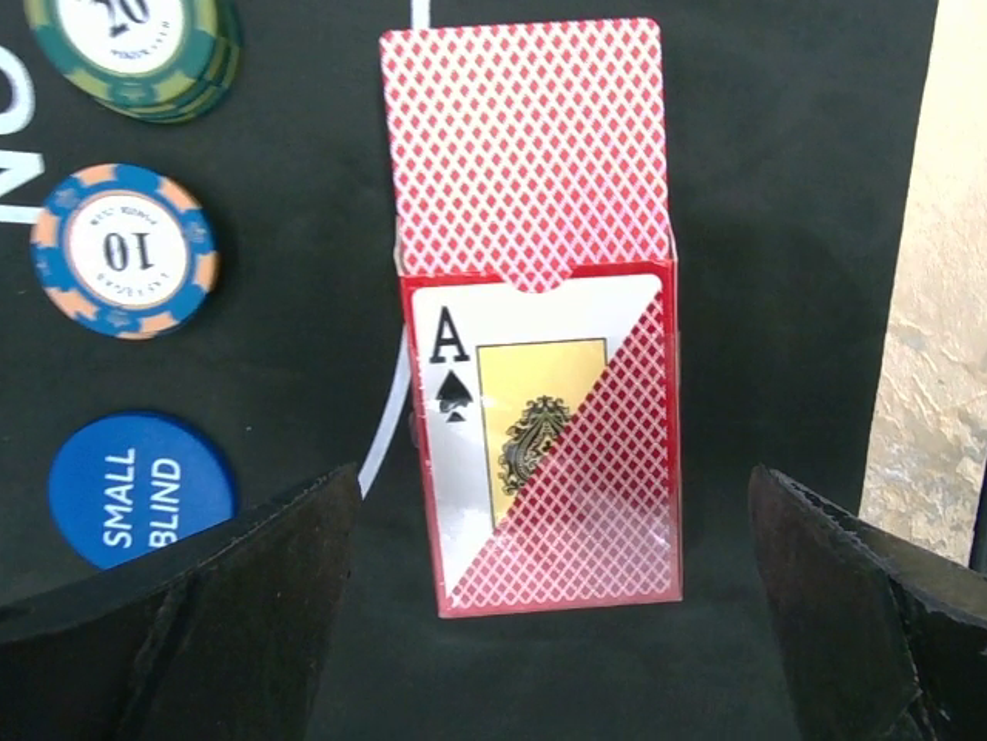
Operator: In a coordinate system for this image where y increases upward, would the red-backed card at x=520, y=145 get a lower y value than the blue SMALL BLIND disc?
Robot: No
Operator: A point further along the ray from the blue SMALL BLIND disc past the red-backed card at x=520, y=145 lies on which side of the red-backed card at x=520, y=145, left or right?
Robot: Right
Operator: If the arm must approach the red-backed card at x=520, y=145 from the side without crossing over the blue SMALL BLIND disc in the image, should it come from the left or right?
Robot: Right
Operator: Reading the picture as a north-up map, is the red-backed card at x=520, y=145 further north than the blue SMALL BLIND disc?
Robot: Yes
